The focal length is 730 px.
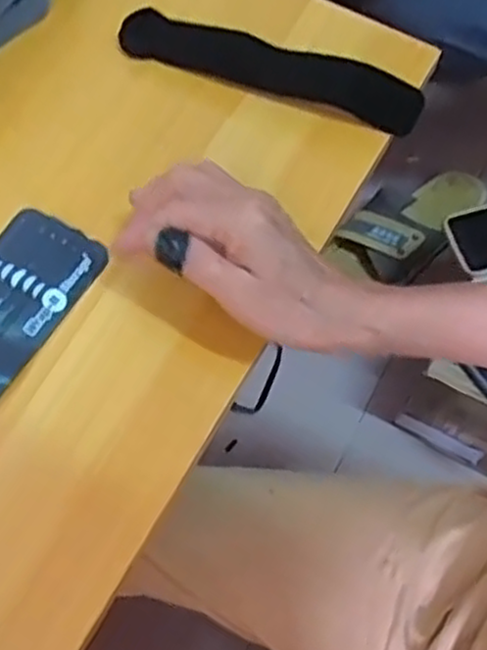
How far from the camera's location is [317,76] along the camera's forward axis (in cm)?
46.8

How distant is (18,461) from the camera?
1.273 ft

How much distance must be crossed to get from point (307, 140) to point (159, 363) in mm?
191

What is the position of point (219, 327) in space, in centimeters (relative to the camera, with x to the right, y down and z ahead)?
(-1.3, 0.3, 40.7)

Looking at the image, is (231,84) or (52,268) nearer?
(52,268)

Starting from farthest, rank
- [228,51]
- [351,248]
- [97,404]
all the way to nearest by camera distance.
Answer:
[351,248] → [228,51] → [97,404]

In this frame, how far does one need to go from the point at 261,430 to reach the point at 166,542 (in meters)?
0.40

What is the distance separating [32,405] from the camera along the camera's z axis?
396 millimetres

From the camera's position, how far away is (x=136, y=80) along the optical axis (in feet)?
1.64

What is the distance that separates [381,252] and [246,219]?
64.1 centimetres

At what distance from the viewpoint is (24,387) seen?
39.9 cm

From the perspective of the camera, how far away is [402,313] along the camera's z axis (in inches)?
14.42

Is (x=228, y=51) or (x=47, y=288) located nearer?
(x=47, y=288)

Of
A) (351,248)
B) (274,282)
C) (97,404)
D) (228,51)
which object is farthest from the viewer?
(351,248)

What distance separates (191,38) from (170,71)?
0.080 feet

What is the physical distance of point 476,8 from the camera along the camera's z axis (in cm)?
72.6

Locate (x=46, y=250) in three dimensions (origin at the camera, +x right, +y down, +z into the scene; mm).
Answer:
(-114, -42, 425)

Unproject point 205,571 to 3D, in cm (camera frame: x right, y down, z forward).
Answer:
(-2.8, 17.7, 50.7)

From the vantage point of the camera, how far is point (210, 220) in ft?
1.18

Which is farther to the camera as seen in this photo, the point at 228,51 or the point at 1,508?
the point at 228,51

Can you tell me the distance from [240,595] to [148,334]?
0.21m

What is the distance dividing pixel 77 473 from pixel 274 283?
0.15 meters

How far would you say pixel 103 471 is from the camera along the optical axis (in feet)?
1.31
